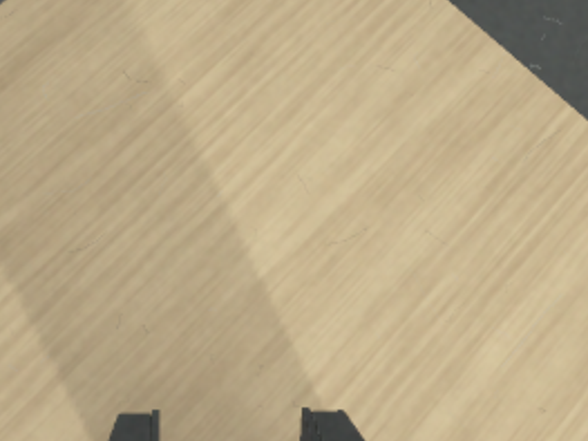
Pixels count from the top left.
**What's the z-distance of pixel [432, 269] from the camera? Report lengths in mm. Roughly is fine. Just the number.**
313

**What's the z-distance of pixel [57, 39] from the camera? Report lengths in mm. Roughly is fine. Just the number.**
305

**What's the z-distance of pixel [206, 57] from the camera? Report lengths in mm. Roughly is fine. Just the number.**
319

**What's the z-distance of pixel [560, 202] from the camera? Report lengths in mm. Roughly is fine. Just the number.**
338

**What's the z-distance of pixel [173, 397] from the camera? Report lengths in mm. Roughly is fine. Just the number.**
271

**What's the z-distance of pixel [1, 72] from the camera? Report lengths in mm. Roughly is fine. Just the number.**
294

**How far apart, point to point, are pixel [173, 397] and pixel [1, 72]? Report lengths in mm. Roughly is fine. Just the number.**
142

